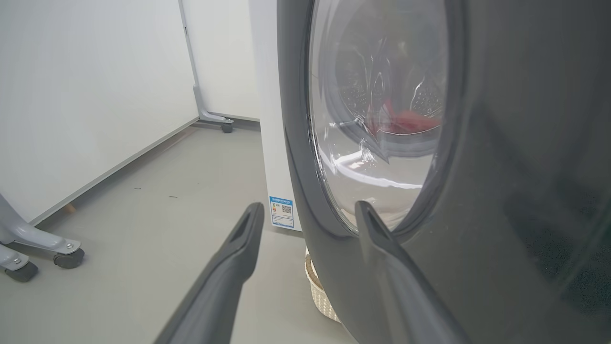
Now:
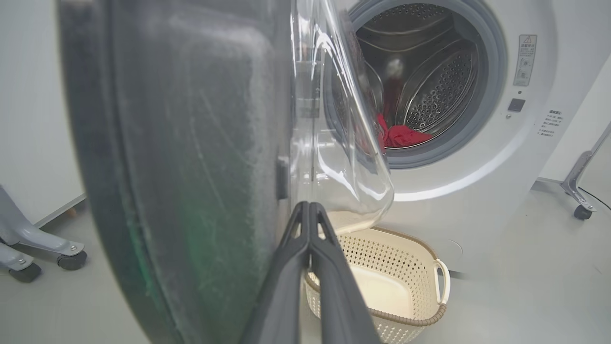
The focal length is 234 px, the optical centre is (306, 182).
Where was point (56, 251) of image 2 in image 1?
[52, 249]
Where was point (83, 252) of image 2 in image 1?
[80, 250]
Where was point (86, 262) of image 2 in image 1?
[83, 260]
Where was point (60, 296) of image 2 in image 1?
[54, 298]
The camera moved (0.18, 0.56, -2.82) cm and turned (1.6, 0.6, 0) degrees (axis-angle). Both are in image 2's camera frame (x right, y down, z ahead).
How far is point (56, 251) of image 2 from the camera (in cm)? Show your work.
Match in image 1: (52, 249)
Lens distortion: too large to triangulate
Depth ≈ 47.0 cm
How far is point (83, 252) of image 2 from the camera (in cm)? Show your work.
Match in image 1: (80, 250)
Lens distortion: too large to triangulate
Depth ≈ 48.7 cm
